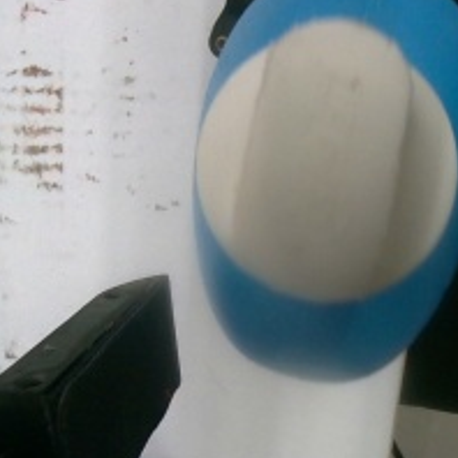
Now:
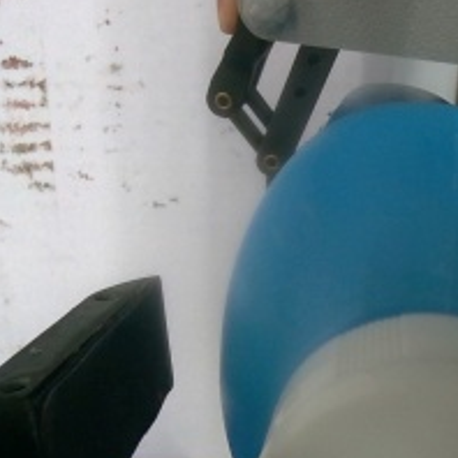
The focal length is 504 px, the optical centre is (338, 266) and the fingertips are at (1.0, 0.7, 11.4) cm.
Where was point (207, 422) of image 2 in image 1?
[193, 424]
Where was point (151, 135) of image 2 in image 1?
[158, 142]
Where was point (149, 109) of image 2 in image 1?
[157, 119]
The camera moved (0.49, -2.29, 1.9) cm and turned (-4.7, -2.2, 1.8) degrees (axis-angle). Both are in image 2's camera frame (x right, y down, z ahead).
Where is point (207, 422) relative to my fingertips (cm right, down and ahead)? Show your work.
Same point in image 1: (193, 424)
Lens distortion: small
Corrected for the turn = (193, 424) rotated by (4.7, 2.2, -1.8) degrees = (221, 382)
Disparity in y = 382 − 422 = -40 px
Pixels from centre = 382 − 266 = 116 px
Depth = (focal length × move down − pixels from centre × move ahead) / disparity = (504 × (-2.29) − 116 × 1.9) / (-40) = (-1154.16 − 220.4) / (-40) = -1374.56 / (-40) = 34.4 cm
Right of the camera = (x − centre x) × depth / focal length = (207 − 338) × 34.4 / 504 = -8.9 cm
Down from the camera = (y − centre y) × depth / focal length = (422 − 266) × 34.4 / 504 = 10.6 cm
From the fingertips = (right, down, depth) − fingertips = (-8.9, 10.6, 34.4) − (1.0, 0.7, 11.4) = (-9.9, 9.9, 23.0) cm
If I closed now, would that point be between the fingertips? no
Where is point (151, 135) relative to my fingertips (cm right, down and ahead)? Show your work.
Same point in image 1: (158, 142)
Lens distortion: small
Corrected for the turn = (158, 142) rotated by (4.7, 2.2, -1.8) degrees = (171, 105)
Disparity in y = 105 − 135 = -30 px
Pixels from centre = 105 − 266 = -161 px
Depth = (focal length × move down − pixels from centre × move ahead) / disparity = (504 × (-2.29) − (-161) × 1.9) / (-30) = (-1154.16 − (-305.9)) / (-30) = -848.26 / (-30) = 28.3 cm
Right of the camera = (x − centre x) × depth / focal length = (151 − 338) × 28.3 / 504 = -10.5 cm
Down from the camera = (y − centre y) × depth / focal length = (135 − 266) × 28.3 / 504 = -7.4 cm
From the fingertips = (right, down, depth) − fingertips = (-10.5, -7.4, 28.3) − (1.0, 0.7, 11.4) = (-11.5, -8.1, 16.9) cm
If I closed now, would that point be between the fingertips? no
